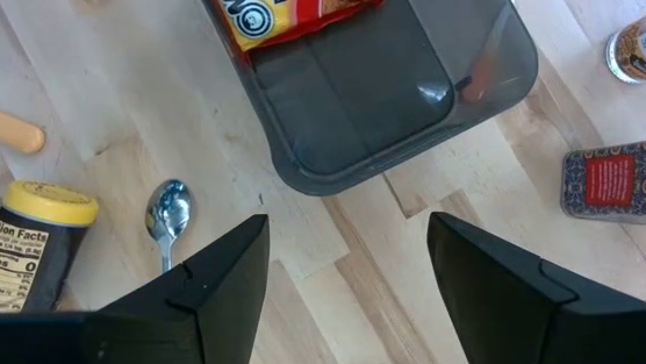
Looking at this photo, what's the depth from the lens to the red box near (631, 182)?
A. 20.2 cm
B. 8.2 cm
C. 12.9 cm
A.
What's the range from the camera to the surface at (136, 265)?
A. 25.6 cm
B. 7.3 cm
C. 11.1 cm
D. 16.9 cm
A.
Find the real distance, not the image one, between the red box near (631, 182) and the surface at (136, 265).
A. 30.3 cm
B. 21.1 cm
A.
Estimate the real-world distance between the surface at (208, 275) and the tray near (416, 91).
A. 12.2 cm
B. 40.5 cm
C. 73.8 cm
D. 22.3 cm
D.
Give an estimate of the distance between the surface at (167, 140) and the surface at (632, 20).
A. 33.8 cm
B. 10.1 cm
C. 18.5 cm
A.
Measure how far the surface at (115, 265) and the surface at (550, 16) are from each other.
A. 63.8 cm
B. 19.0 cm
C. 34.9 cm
C.
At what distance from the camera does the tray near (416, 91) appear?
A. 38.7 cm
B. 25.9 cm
B.
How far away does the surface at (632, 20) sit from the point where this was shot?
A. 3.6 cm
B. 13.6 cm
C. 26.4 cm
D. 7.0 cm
C.
